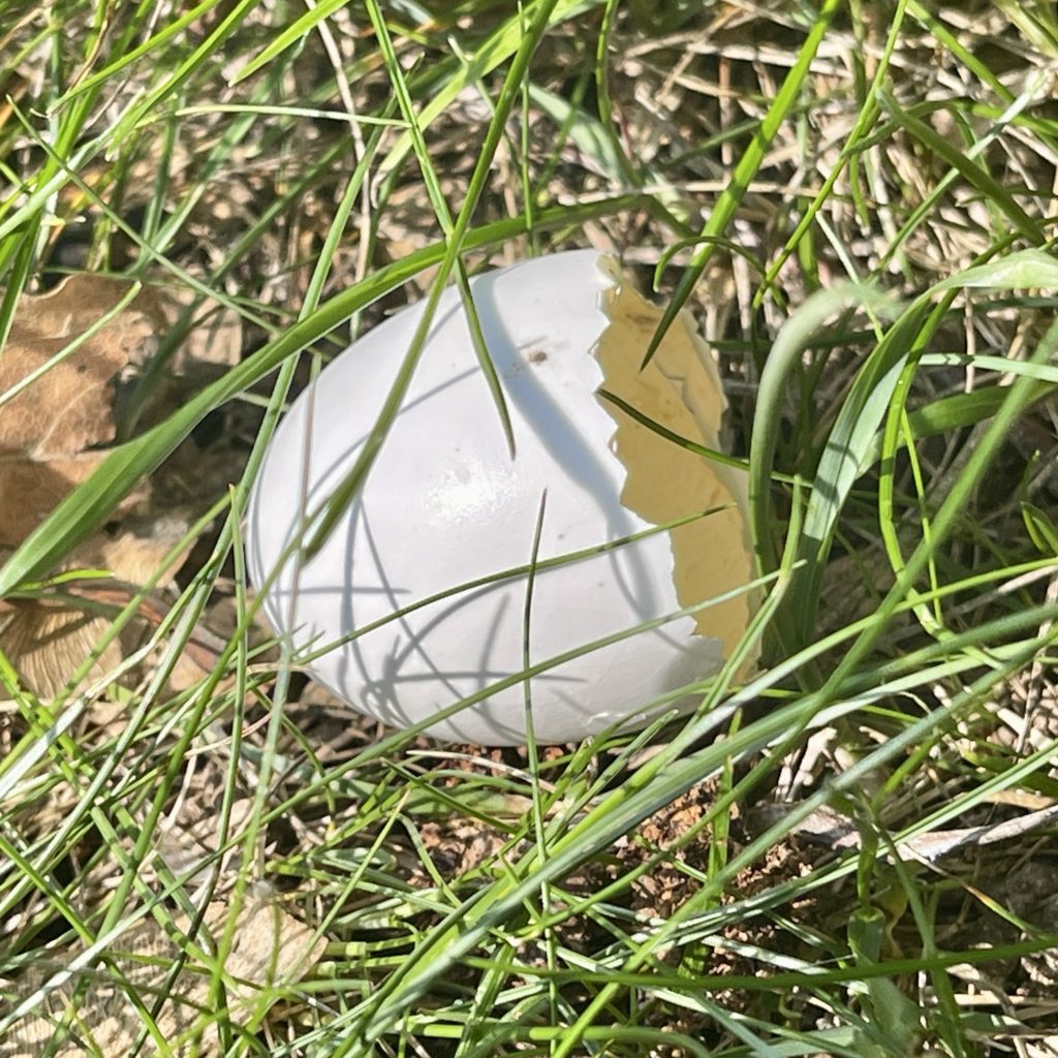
Depth to the broken eggshell at pixel 497,504, please.
(A) 24 centimetres
(B) 14 centimetres
Answer: (B)
Which is farther from the spot the photo was taken from, point 152,263 or point 449,586?
(A) point 449,586
(B) point 152,263
Answer: (B)
For this image, is point 206,784 less than 7.4 centimetres away from the camera?
(A) Yes
(B) No
Answer: (B)
I'm wondering how far point 114,368 is from the broken eggshell at pixel 497,504.
(A) 12 centimetres
(B) 8 centimetres
(C) 6 centimetres
(D) 18 centimetres
Answer: (C)
For this image, determine the depth of point 114,368.
(A) 18 centimetres
(B) 33 centimetres
Answer: (A)
